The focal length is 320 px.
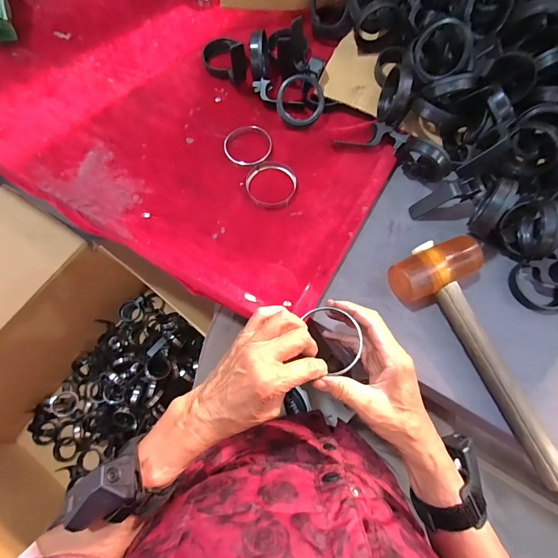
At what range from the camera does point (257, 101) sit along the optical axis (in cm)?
52.3

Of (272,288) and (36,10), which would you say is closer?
(272,288)

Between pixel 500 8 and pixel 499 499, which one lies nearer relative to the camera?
pixel 500 8

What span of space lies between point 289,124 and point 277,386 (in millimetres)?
401

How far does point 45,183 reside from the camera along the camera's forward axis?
0.484m

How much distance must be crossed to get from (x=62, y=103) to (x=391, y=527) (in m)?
0.720

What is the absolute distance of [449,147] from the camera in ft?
1.626

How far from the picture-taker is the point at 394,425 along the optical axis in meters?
0.301

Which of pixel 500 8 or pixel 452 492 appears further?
pixel 500 8

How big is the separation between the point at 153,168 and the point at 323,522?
1.586 ft

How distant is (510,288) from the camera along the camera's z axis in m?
0.432

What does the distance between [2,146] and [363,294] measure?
0.598m

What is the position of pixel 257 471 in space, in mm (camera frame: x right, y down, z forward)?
(-21, 191, 318)

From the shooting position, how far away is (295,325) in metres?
0.303

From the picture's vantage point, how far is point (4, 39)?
0.569 metres

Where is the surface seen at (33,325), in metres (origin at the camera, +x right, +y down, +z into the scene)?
(-0.639, 0.120, 0.832)

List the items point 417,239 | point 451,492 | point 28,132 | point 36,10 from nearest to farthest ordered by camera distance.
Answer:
point 451,492 < point 417,239 < point 28,132 < point 36,10

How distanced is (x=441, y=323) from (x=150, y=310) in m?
0.978

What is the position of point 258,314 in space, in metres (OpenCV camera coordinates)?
(-0.020, 0.035, 0.314)

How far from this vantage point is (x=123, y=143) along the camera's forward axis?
1.643ft

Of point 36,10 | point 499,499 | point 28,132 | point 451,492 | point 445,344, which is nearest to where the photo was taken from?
point 451,492

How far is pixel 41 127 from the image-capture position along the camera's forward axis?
51.3 cm

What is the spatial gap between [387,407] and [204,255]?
0.292 metres
